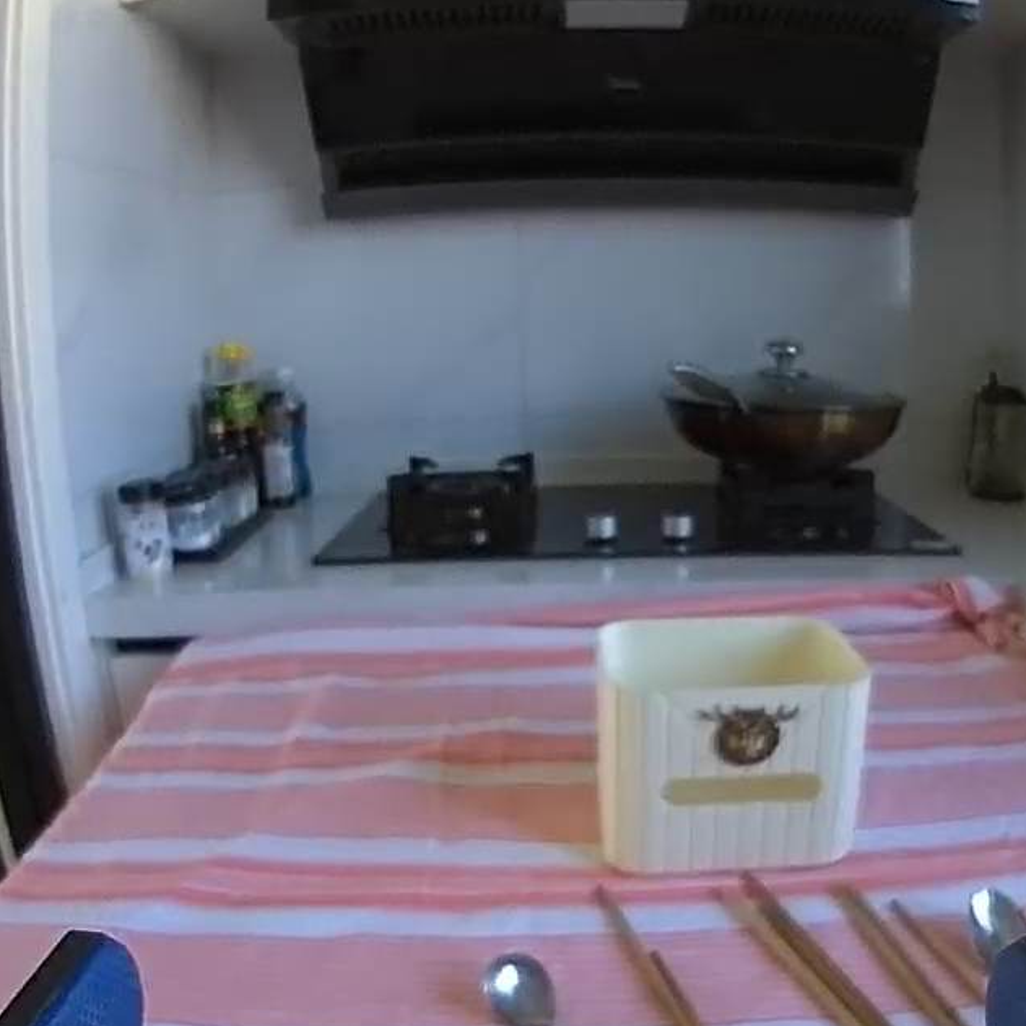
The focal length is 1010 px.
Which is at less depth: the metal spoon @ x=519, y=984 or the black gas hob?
metal spoon
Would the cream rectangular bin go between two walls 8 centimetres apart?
No
